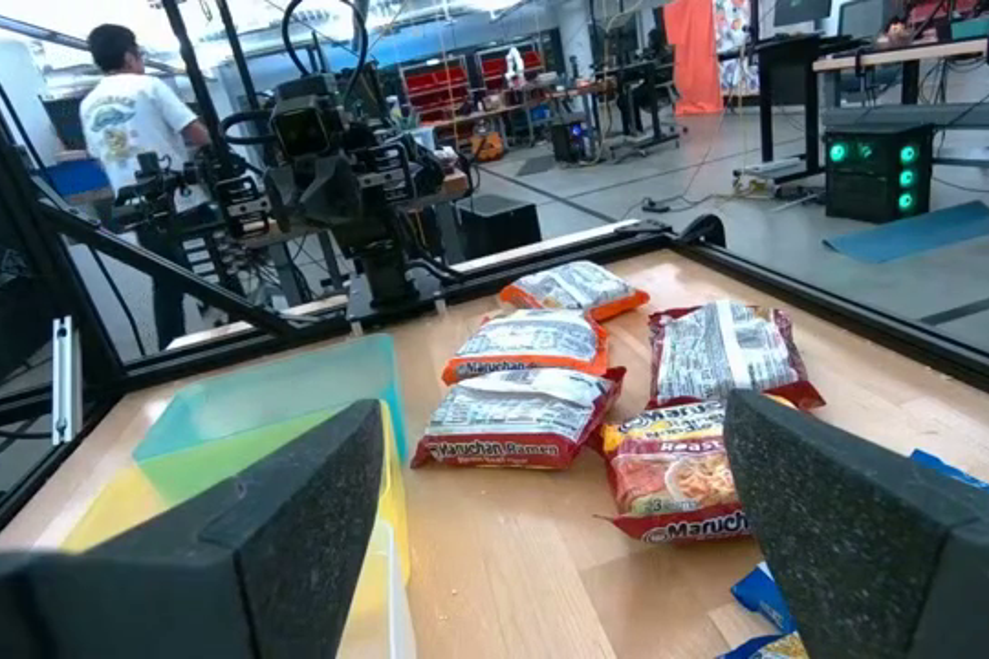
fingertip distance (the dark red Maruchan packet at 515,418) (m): 0.295
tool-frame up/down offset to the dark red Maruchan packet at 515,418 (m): down: 0.143
